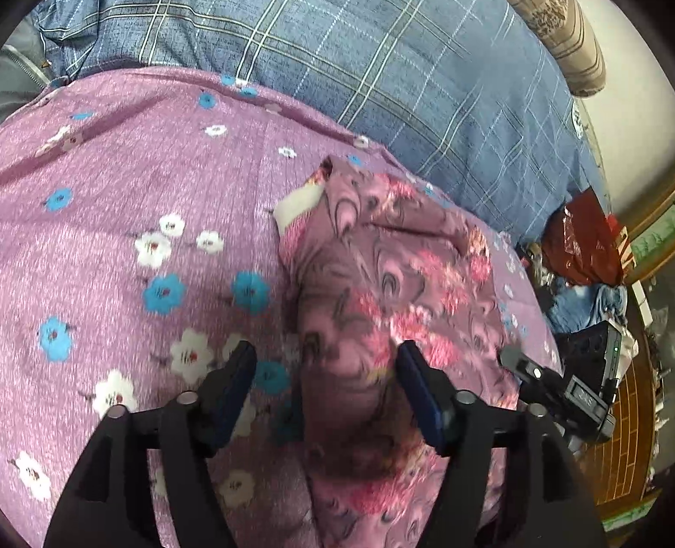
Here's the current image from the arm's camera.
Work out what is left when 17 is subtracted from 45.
Subtracting 17 from 45 leaves 28.
how far between the purple sheet at (x=124, y=175) and the spot at pixel (x=158, y=421)
[centimeters]
16.8 cm
Looking at this photo, what's the depth of the spot at pixel (x=247, y=279) in centimeters?
15.9 cm
I need the depth offset of the spot at pixel (x=216, y=115) relative to the spot at pixel (x=419, y=382), please. [centimeters]
12.8 cm
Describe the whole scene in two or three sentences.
A gripper with two dark fingers reaches over a purple surface patterned with white and blue flowers, where a bundle of pink and mauve patterned fabric lies. Blue plaid fabric stretches across the top of the view. On the right there is a dark red shiny item and a black device, among other clutter.
Which is at a greater distance from the camera, the purple sheet at (x=124, y=175) or the spot at pixel (x=363, y=128)?
the spot at pixel (x=363, y=128)
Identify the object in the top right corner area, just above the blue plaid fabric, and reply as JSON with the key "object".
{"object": "brown striped bolster or cushion"}
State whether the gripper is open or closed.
The gripper is open, with a wide gap between its two fingers.
